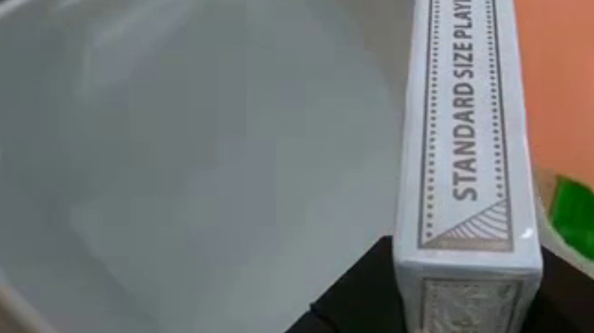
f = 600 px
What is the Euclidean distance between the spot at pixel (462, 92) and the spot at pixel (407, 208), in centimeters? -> 2 cm.
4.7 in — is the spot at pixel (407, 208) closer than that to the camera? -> Yes.
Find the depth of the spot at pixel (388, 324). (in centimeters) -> 7 cm.
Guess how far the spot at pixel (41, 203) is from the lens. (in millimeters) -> 195 mm.
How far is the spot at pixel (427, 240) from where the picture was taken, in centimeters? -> 7 cm.
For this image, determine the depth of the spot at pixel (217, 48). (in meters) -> 0.21 m.
